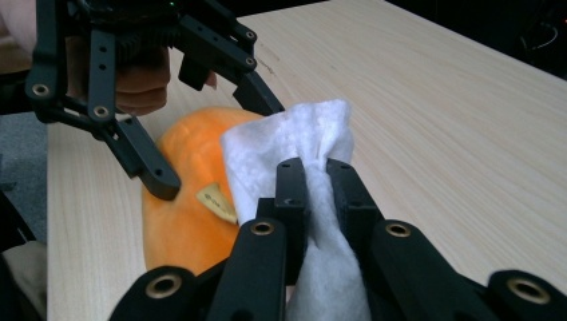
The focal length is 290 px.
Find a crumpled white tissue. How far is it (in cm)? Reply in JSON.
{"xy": [294, 133], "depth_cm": 12.0}
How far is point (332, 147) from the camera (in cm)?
11.8
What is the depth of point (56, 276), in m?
0.199
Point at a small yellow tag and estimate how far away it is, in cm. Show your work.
Location: (215, 201)
Endpoints: (203, 188), (236, 220)
Apparent size = √((236 − 203)² + (220 − 188)²) = 46 px
Real size ≈ 1.6 cm
Depth = focal length × real size ÷ apparent size = 290 × 1.6 ÷ 46 = 10.1 cm
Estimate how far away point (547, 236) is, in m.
0.225
